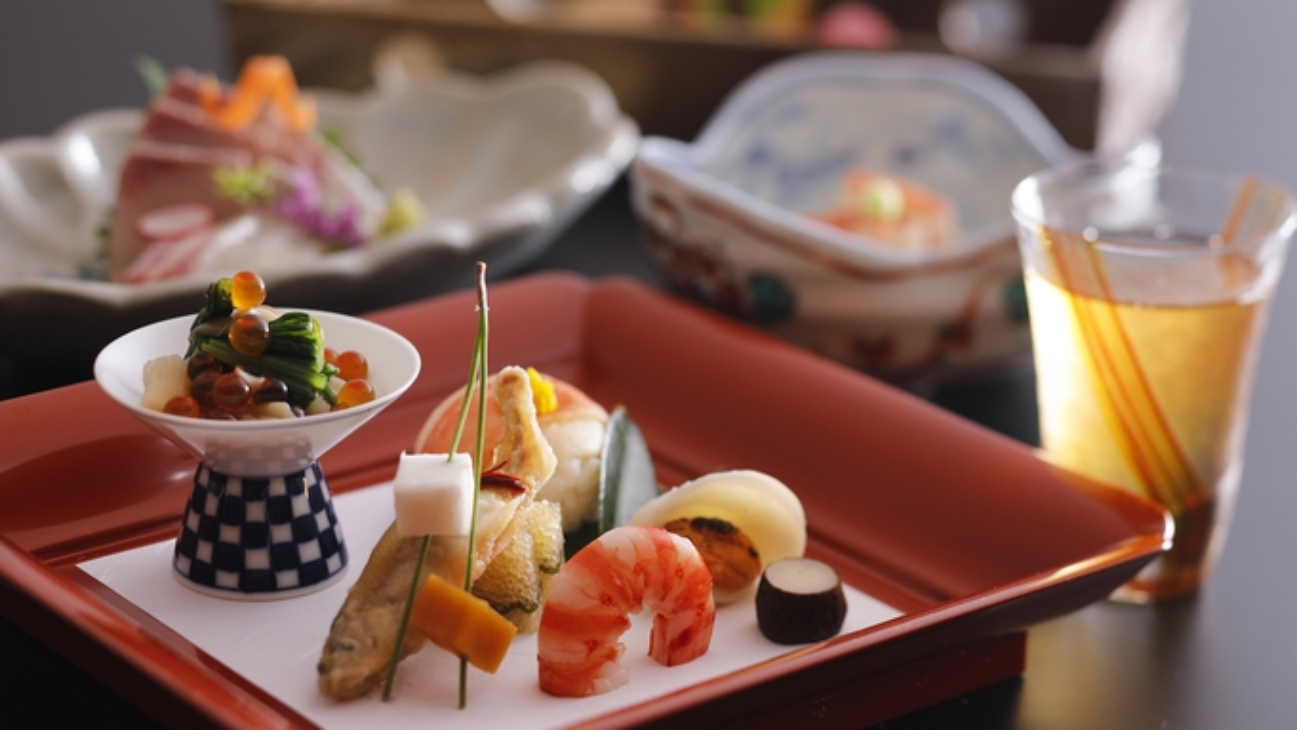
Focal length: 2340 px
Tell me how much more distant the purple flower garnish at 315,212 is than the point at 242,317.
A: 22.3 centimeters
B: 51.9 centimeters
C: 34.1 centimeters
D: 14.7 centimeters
A

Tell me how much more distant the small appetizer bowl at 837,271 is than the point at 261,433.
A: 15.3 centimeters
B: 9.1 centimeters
A

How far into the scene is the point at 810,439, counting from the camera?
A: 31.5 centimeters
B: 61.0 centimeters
B

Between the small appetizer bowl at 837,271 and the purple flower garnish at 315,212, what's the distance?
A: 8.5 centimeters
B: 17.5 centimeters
B

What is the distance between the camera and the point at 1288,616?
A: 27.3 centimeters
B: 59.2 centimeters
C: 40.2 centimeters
B

